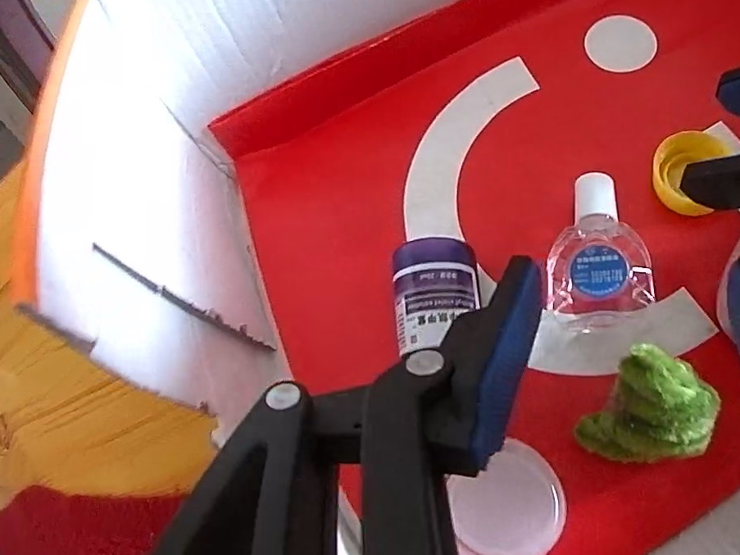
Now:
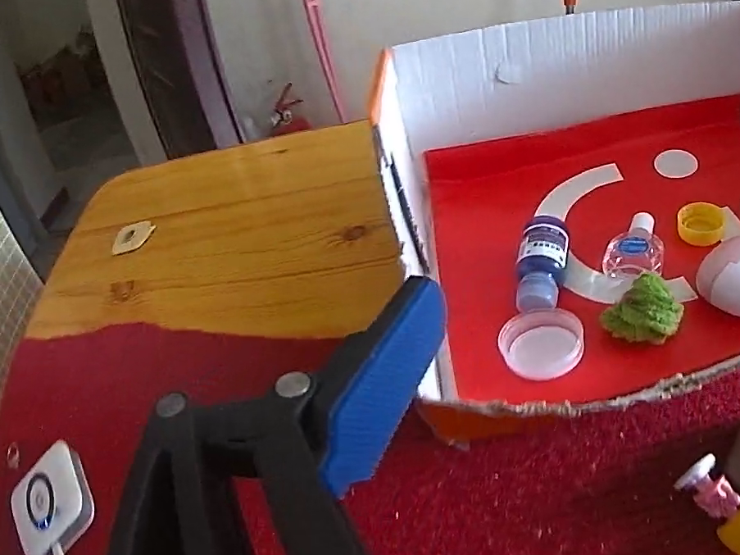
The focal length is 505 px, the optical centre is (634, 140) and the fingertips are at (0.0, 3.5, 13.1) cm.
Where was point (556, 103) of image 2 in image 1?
out of view
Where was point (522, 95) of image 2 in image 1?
out of view
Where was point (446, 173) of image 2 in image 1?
[253, 142]
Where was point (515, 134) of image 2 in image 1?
[347, 48]
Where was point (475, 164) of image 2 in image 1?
[295, 113]
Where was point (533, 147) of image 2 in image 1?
[381, 58]
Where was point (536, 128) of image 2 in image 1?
[381, 27]
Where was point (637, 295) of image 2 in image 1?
[642, 410]
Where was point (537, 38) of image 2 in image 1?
out of view
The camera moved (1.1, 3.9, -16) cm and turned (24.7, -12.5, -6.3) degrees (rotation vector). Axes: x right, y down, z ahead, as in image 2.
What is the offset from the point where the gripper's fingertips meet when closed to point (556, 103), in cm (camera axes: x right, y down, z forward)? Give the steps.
Match in image 1: out of view, so can't triangulate
Depth ≈ 36.0 cm
Right of the camera = (x − centre x) × depth ÷ focal length = (556 − 634) × 36.0 ÷ 505 = -5.6 cm
Down from the camera = (y − centre y) × depth ÷ focal length = (103 − 140) × 36.0 ÷ 505 = -2.6 cm
Offset = (right, down, depth) − fingertips = (-5.6, -2.6, 36.0) − (0.0, 3.5, 13.1) = (-5.6, -6.1, 22.9) cm
Between the fingers? no
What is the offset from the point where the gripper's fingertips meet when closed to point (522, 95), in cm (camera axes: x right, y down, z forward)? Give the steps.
Match in image 1: out of view, so can't triangulate
Depth ≈ 34.8 cm
Right of the camera = (x − centre x) × depth ÷ focal length = (522 − 634) × 34.8 ÷ 505 = -7.7 cm
Down from the camera = (y − centre y) × depth ÷ focal length = (95 − 140) × 34.8 ÷ 505 = -3.1 cm
Offset = (right, down, depth) − fingertips = (-7.7, -3.1, 34.8) − (0.0, 3.5, 13.1) = (-7.7, -6.6, 21.7) cm
Between the fingers? no
